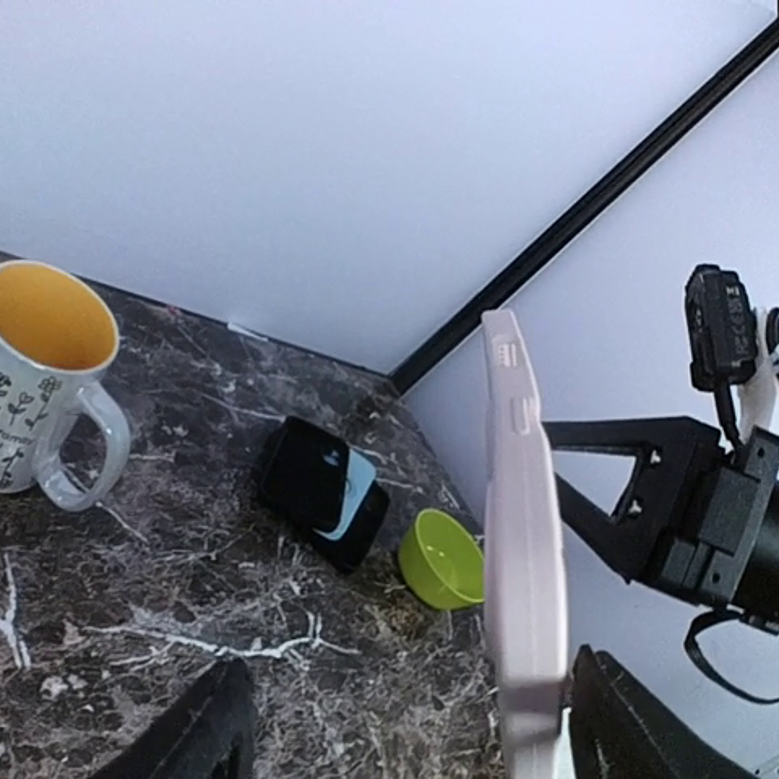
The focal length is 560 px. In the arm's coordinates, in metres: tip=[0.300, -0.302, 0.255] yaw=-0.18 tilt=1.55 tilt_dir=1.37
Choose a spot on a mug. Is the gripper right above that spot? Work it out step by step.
Mug: at (12, 361)
Where the gripper would land: (413, 686)
Gap right in the image ~ -0.140 m
Gap up in the image ~ 0.145 m
Image right, in the arm's axes = (cos(yaw), sin(yaw)) = (cos(-0.18), sin(-0.18)) = (0.984, -0.179)
Image up, in the arm's axes = (-sin(yaw), cos(yaw)) = (0.179, 0.984)
Move = gap right * image right + gap up * image up = -0.140 * (0.984, -0.179) + 0.145 * (0.179, 0.984) = (-0.112, 0.168) m
New position = tip + move = (0.300, -0.302) + (-0.112, 0.168) = (0.188, -0.134) m
Length of the move = sqrt((-0.112)**2 + 0.168**2) = 0.202 m
Lined up (within 0.02 m)? 0.202 >= 0.02, so no
